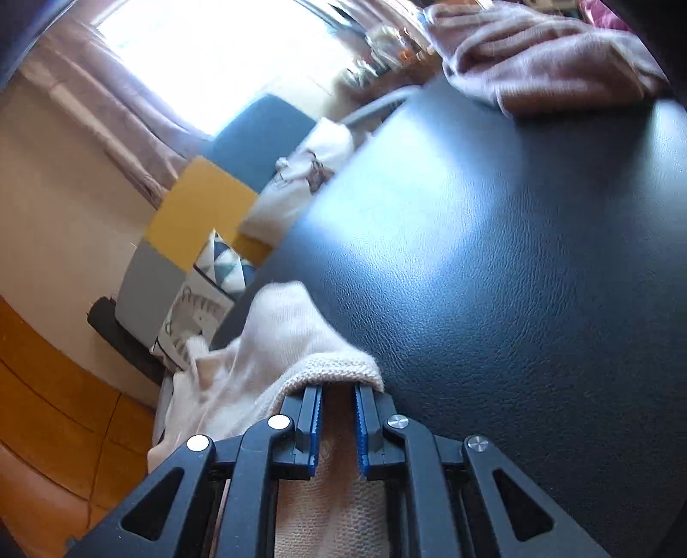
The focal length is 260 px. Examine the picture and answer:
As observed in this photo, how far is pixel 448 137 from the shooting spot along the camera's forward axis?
0.757 ft

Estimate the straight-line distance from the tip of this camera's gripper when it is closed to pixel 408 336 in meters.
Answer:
0.045

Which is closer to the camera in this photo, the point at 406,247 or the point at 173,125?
the point at 406,247

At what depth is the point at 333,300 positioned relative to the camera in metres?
0.225

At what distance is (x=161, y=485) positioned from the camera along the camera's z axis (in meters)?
0.047

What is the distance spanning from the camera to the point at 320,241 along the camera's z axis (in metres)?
0.319

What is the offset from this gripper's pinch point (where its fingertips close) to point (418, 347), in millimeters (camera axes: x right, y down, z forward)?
(42, -10, 8)

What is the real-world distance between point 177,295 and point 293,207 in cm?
51.0

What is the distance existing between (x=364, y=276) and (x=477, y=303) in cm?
10.3

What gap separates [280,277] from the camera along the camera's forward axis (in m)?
0.352

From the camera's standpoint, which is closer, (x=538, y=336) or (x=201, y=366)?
(x=538, y=336)

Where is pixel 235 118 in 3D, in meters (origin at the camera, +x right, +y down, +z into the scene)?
(-0.414, -0.732, 0.830)

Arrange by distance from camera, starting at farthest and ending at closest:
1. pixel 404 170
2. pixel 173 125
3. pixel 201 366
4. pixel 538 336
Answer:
pixel 173 125 → pixel 201 366 → pixel 404 170 → pixel 538 336

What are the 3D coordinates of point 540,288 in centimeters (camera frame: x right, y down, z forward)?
(9.5, -0.5, 9.7)

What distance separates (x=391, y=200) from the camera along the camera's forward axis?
0.809 ft

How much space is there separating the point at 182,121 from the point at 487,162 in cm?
114.2

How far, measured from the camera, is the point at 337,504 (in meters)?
0.095

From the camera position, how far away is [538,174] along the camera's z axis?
12.3 centimetres

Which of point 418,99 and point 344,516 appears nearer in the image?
point 344,516

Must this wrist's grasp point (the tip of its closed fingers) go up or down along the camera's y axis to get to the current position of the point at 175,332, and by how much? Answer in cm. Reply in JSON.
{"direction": "down", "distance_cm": 8.1}

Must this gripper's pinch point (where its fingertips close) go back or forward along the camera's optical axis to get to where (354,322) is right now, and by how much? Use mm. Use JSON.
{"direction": "forward", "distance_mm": 59}

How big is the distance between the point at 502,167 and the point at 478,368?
0.150m

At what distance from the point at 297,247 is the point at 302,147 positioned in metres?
0.651

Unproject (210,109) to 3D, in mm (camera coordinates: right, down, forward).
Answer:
(-607, -900, 909)

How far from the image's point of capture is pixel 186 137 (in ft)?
2.672

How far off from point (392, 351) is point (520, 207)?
120 millimetres

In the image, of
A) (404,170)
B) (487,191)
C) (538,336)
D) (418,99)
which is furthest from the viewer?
(418,99)
